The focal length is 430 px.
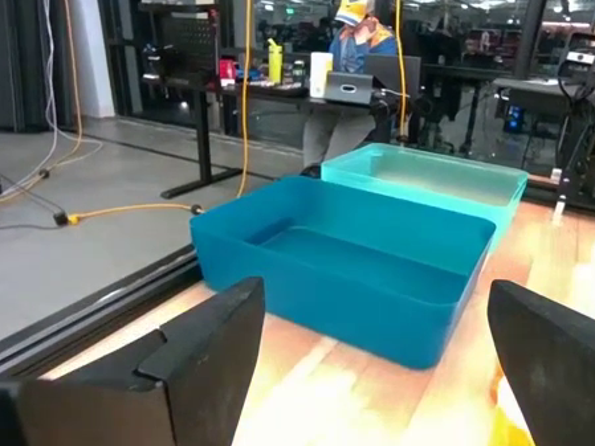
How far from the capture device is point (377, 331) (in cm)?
32.8

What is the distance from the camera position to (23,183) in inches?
116.67

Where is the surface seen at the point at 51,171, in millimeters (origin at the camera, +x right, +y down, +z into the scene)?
(-1744, -367, 3233)

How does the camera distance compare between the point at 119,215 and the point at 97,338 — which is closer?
the point at 97,338

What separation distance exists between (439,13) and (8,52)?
3396mm

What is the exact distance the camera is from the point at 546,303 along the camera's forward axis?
81mm

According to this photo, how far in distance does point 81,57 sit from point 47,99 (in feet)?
1.732

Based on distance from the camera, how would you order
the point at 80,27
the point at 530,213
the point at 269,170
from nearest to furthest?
the point at 530,213, the point at 269,170, the point at 80,27

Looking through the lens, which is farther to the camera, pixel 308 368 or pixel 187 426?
pixel 308 368

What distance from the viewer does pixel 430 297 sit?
0.419 m

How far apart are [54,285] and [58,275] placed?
0.245 ft

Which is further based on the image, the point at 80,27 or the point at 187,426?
the point at 80,27

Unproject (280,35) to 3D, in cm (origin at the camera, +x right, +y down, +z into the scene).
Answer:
(-13.5, -157.8, 363.5)

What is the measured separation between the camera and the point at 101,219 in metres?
2.503

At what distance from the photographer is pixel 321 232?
54.2 centimetres

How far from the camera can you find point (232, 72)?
2.336m

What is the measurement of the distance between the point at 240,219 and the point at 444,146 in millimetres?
3140

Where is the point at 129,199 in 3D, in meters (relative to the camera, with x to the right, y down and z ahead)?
(-1.036, -0.147, 2.781)

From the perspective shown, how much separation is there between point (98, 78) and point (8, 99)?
0.786m

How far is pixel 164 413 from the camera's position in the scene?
0.063m

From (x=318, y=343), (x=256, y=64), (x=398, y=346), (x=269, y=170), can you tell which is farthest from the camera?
(x=269, y=170)

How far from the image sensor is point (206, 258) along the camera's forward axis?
1.337ft

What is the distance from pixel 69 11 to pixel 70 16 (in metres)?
0.043
